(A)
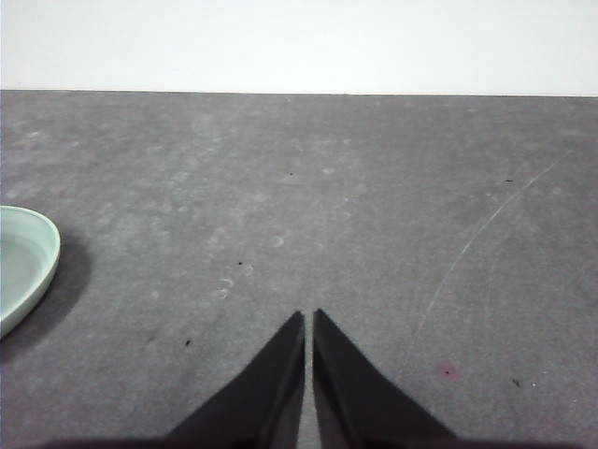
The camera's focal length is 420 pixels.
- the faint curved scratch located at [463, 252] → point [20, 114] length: 66.3 cm.
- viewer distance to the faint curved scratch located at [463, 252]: 34.2 cm.
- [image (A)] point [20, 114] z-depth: 64.1 cm.
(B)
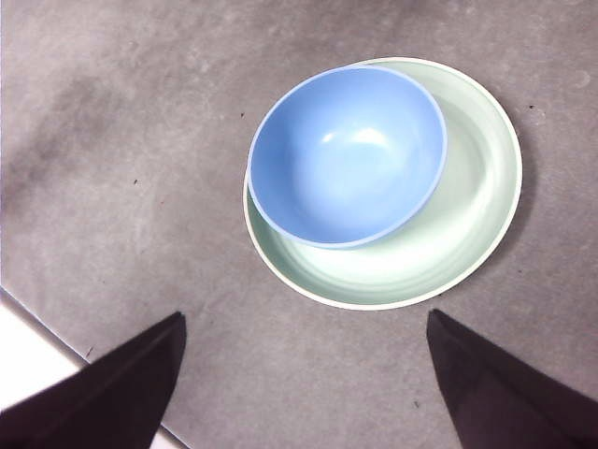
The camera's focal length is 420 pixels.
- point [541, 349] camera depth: 25.8 cm.
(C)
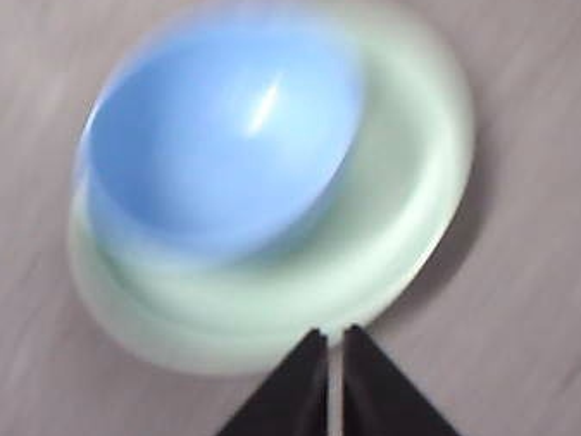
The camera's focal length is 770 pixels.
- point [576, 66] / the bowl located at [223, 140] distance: 19.7 cm.
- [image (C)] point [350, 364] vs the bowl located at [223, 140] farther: The bowl located at [223, 140].
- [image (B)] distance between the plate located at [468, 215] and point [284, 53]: 23.5 cm.
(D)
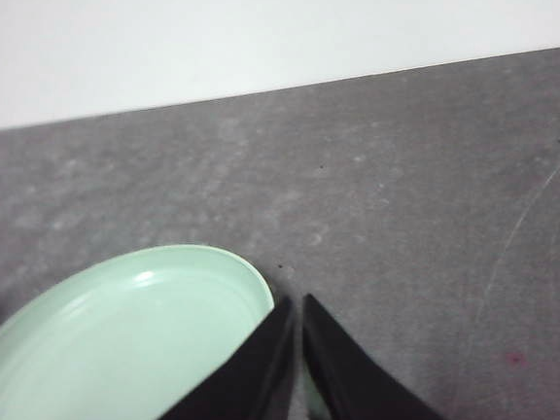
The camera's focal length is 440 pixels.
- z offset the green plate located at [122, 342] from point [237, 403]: 23.1 cm.
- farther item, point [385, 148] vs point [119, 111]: Point [119, 111].
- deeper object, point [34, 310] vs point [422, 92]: Point [422, 92].
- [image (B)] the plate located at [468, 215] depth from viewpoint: 29.4 cm.
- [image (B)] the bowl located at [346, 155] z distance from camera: 34.5 cm.
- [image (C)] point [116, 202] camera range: 37.8 cm.
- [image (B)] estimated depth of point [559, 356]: 25.4 cm.
